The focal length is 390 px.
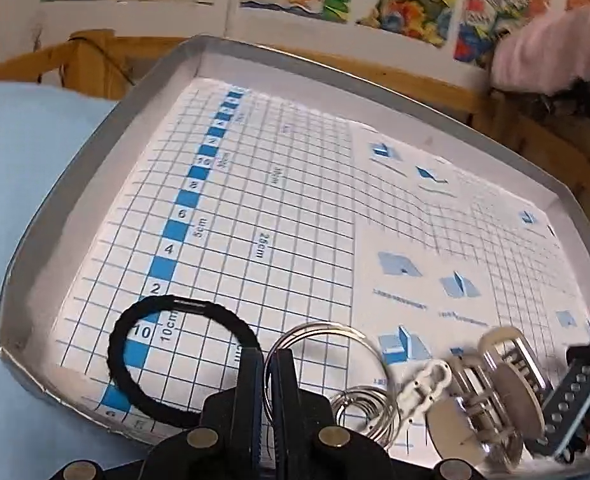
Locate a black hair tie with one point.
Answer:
[178,359]

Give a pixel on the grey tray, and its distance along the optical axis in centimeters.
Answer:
[35, 257], 11.3 centimeters

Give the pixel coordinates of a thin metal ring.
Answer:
[321,359]

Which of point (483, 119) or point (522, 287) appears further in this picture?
point (483, 119)

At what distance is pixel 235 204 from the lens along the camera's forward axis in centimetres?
18.7

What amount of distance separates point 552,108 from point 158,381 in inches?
33.71

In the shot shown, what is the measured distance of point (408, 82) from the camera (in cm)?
88.1

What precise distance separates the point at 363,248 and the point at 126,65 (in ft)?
2.976

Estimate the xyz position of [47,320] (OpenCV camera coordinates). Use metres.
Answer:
(-0.088, 0.028, 0.117)

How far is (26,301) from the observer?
0.106 m

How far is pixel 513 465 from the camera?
11.9 cm

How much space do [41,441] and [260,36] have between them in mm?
947

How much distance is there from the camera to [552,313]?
8.72 inches

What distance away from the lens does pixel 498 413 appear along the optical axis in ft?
0.411

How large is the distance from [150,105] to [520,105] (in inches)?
34.59

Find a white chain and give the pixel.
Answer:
(426, 382)

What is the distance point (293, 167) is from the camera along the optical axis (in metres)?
0.221

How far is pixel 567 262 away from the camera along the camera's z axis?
0.280 meters

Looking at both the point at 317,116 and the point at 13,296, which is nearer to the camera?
the point at 13,296

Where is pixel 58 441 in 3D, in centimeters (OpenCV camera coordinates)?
(-8.1, 6.9, 10.5)

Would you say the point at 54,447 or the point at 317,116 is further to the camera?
the point at 317,116
